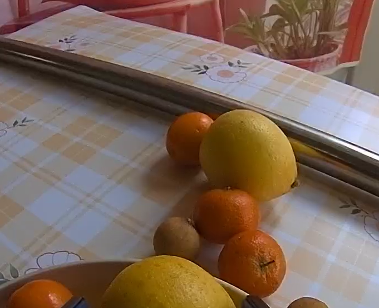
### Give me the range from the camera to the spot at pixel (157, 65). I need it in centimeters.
About 43.3 cm from the camera.

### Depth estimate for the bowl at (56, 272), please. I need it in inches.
The camera is 7.4 in from the bowl at (56, 272).

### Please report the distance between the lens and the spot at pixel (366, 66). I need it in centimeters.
I'd estimate 125.1 cm.

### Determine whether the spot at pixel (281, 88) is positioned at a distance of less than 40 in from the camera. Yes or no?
yes

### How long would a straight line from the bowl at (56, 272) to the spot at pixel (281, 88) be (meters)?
It's about 0.286 m.

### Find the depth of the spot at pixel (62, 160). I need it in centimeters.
Estimated at 30.2 cm.

